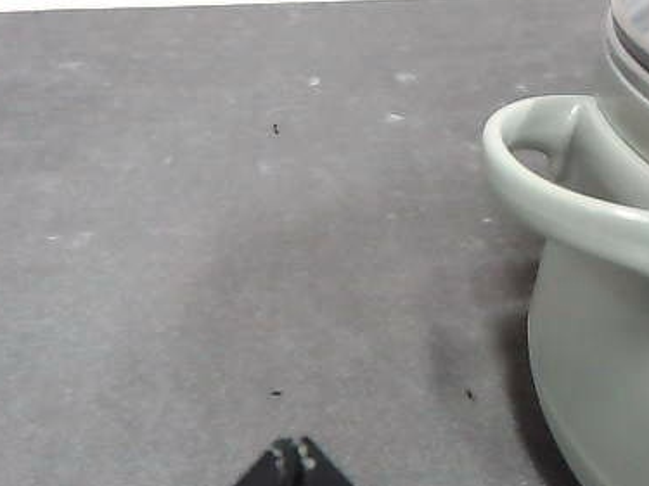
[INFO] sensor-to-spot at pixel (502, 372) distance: 12.3 inches
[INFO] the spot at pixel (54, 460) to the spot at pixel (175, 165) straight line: 9.3 inches
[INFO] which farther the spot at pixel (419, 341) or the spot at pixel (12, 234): the spot at pixel (12, 234)
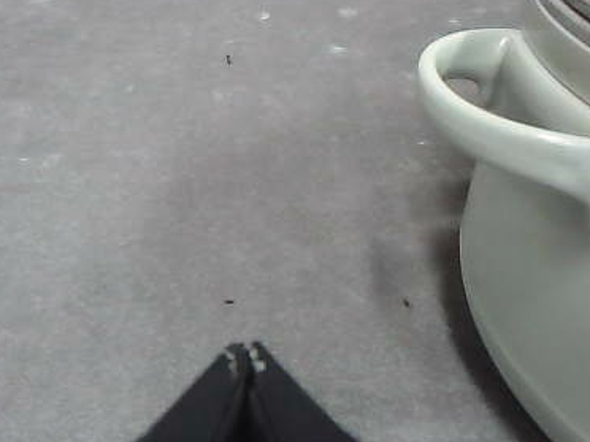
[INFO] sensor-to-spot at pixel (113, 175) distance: 15.1 inches
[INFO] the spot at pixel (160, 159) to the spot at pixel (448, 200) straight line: 6.1 inches
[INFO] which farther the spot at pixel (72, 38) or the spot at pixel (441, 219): the spot at pixel (72, 38)
